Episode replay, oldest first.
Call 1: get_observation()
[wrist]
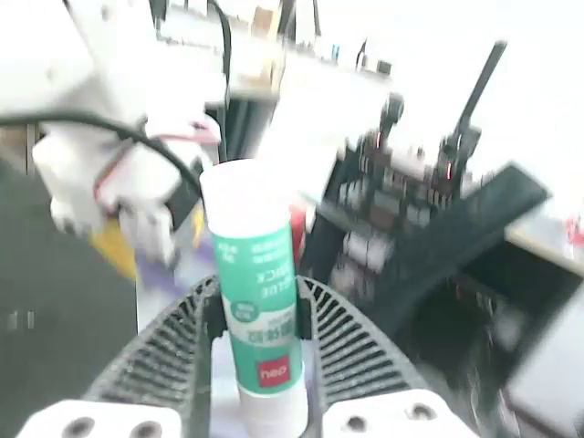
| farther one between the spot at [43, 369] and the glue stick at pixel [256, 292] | the spot at [43, 369] |
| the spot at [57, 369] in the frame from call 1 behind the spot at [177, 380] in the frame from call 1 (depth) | 24.3 centimetres |
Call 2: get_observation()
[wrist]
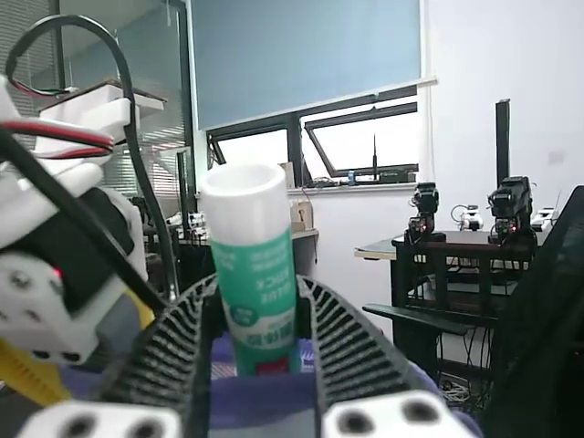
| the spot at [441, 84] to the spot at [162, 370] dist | 239.6 centimetres |
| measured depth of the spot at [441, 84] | 222.0 centimetres |
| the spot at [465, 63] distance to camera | 214.2 centimetres |
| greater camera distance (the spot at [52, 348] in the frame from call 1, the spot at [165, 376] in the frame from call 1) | the spot at [52, 348] in the frame from call 1 |
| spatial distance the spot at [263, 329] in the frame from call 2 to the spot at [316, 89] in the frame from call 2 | 268.4 centimetres |
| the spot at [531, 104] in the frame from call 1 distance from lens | 167.5 centimetres |
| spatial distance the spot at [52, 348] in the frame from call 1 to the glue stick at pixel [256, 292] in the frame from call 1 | 31.4 centimetres |
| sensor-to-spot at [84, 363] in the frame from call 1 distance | 34.3 centimetres |
